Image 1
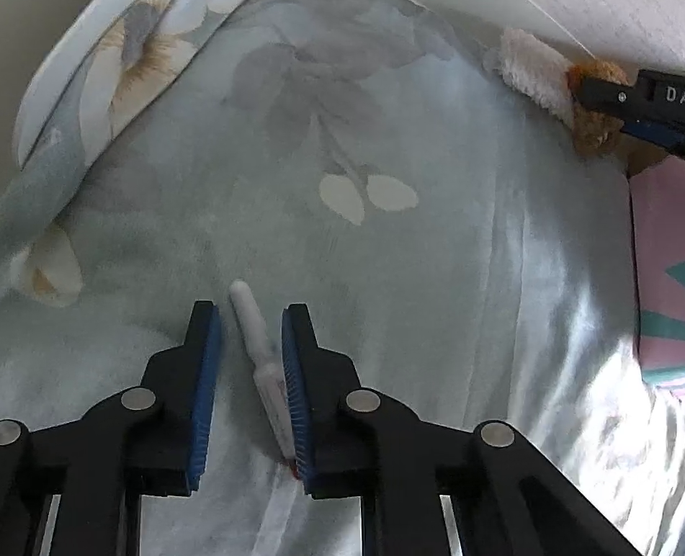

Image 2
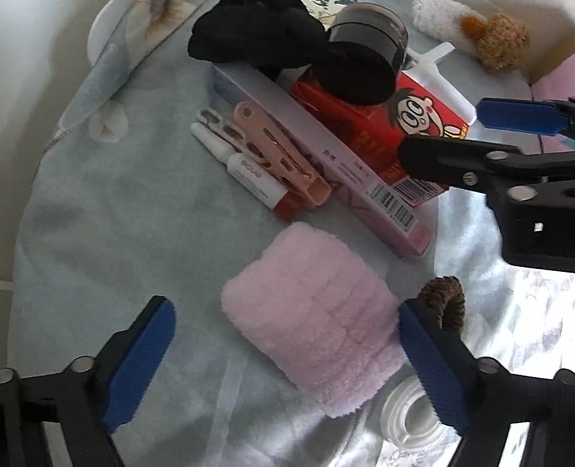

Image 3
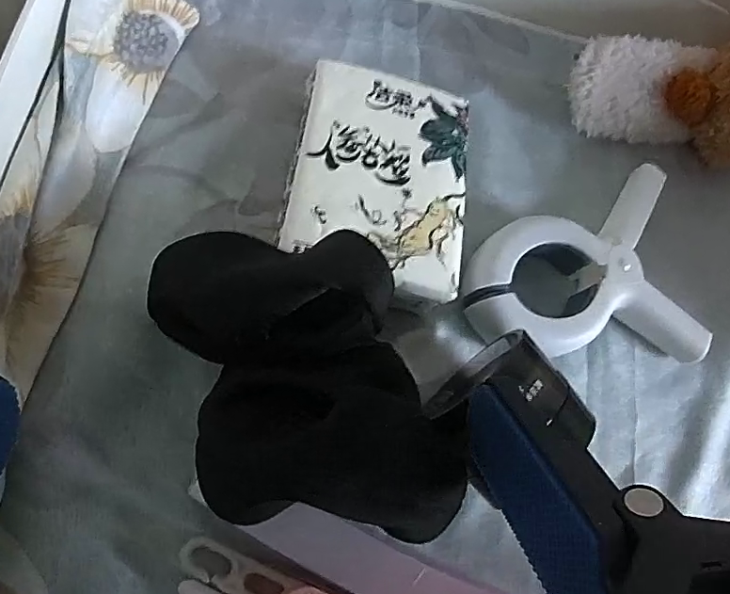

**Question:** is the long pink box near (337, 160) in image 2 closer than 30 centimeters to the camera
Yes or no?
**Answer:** yes

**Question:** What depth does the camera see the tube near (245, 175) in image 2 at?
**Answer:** approximately 12.3 centimeters

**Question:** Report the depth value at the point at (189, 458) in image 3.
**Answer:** approximately 11.6 centimeters

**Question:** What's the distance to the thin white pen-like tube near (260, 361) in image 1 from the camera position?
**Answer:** approximately 13.8 centimeters

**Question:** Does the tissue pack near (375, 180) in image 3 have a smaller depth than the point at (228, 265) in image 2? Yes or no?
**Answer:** no

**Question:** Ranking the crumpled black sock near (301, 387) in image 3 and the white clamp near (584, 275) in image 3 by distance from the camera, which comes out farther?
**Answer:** the white clamp

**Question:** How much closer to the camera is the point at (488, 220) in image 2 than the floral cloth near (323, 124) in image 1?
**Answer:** 2.9 centimeters

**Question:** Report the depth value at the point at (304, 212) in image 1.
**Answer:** approximately 16.4 centimeters

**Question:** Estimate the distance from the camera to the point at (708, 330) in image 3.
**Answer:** approximately 16.4 centimeters

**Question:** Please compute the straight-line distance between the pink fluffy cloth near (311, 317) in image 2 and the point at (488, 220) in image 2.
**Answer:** approximately 11.8 centimeters

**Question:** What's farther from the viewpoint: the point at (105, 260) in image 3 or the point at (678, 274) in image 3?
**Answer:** the point at (678, 274) in image 3

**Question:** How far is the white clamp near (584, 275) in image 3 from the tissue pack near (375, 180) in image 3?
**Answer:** approximately 6.5 centimeters

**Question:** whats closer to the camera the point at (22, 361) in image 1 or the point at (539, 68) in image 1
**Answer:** the point at (22, 361) in image 1

